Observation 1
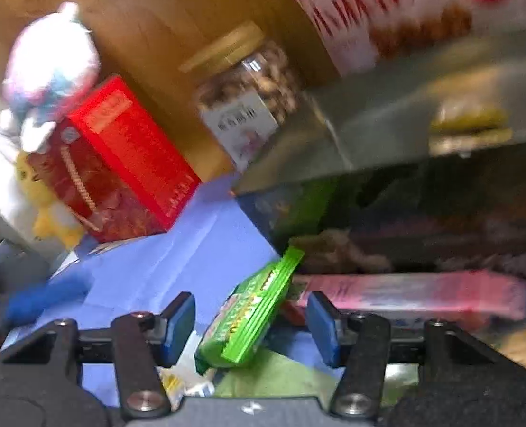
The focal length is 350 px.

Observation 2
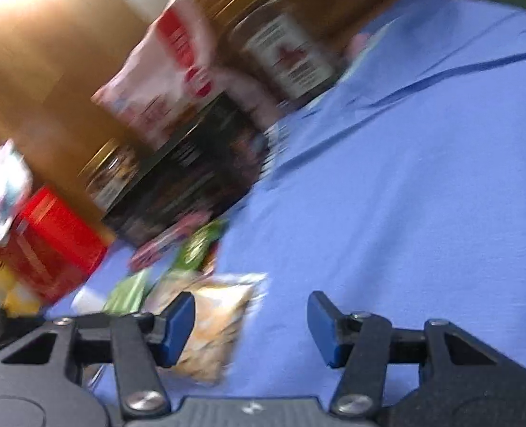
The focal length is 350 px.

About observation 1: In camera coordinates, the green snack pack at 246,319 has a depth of 153 mm.
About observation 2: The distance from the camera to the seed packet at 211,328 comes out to 226 mm.
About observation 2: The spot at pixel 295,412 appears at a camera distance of 55 mm.
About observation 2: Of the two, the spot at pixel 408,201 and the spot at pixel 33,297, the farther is the spot at pixel 33,297.
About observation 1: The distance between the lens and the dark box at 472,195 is 118 mm.
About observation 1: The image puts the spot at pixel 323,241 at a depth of 185 mm.
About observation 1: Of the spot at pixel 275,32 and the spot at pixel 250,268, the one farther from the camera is the spot at pixel 275,32.
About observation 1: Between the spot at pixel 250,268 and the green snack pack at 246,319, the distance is 125 mm.
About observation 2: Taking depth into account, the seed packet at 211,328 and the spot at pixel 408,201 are 148 mm apart.
